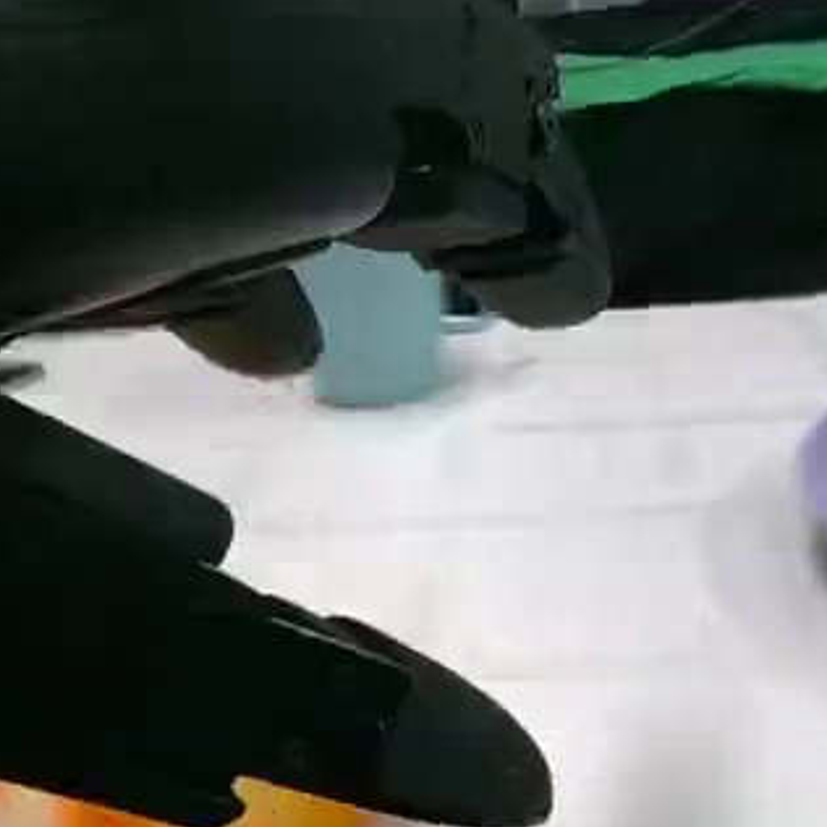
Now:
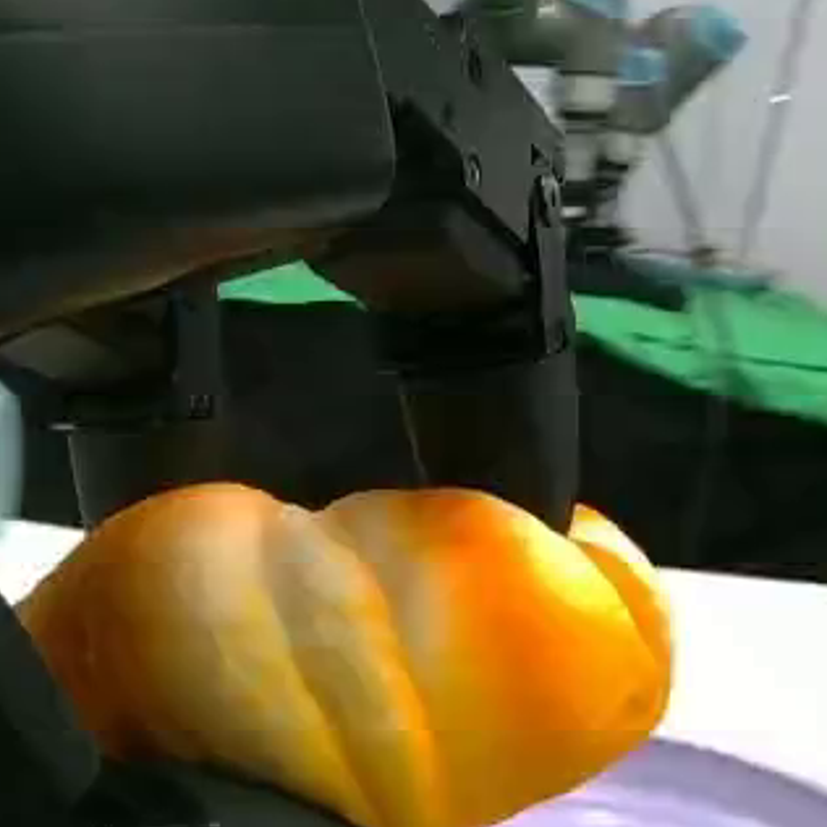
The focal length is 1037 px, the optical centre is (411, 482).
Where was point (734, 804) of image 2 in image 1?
out of view
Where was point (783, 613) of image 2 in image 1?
out of view
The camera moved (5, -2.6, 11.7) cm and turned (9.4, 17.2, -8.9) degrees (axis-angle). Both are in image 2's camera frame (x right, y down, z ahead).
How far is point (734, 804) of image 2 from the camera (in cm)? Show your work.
In image 1: out of view, so can't triangulate
Depth: about 31.1 cm
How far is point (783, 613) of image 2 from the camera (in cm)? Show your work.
In image 1: out of view, so can't triangulate
Depth: about 54.9 cm
